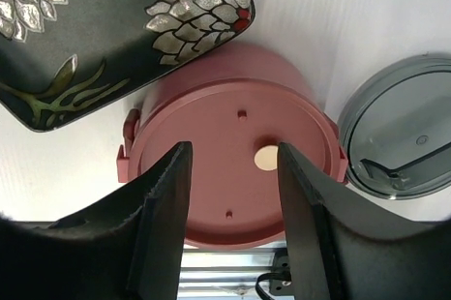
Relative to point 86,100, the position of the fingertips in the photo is lower.
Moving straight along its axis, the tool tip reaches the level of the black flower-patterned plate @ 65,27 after 12.6 centimetres.
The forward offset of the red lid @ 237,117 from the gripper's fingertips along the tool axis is 7.0 centimetres.
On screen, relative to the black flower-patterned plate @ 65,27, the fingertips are lower.
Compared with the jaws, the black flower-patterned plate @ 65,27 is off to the left.
